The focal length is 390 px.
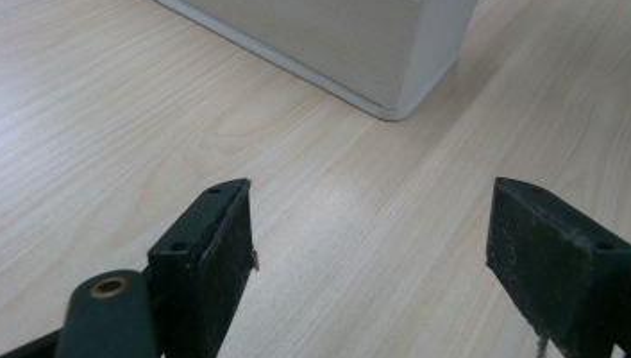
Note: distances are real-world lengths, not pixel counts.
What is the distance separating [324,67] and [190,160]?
0.346 ft

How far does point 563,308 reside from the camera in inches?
2.85

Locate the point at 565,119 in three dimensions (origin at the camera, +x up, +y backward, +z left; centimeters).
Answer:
(4.3, -26.6, -18.0)

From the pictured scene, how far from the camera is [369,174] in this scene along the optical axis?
0.766 feet

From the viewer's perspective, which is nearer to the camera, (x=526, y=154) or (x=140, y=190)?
(x=140, y=190)

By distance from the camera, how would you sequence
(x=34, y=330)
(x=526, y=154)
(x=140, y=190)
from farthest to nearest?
(x=526, y=154)
(x=140, y=190)
(x=34, y=330)

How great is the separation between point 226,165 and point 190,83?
7.8 centimetres

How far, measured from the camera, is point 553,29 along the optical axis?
33.0cm

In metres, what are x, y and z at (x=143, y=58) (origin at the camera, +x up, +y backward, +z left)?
(0.087, -0.287, 0.124)

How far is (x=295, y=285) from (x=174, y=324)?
0.126 metres

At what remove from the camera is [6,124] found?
0.808ft

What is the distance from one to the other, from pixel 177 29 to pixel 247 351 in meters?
0.246

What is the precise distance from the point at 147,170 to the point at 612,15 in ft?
1.389

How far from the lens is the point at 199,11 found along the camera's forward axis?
11.97 inches

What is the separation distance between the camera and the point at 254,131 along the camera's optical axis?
9.85 inches

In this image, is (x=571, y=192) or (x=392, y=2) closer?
(x=392, y=2)

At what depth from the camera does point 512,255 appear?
90 mm

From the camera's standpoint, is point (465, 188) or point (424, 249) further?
point (465, 188)

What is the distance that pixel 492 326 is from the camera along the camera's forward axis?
184 millimetres

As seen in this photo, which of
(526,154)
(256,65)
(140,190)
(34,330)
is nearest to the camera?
(34,330)

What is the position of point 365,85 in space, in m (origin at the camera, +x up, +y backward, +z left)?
(0.060, -0.247, -0.032)

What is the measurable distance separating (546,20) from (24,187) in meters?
0.414

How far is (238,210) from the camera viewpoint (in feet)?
0.299
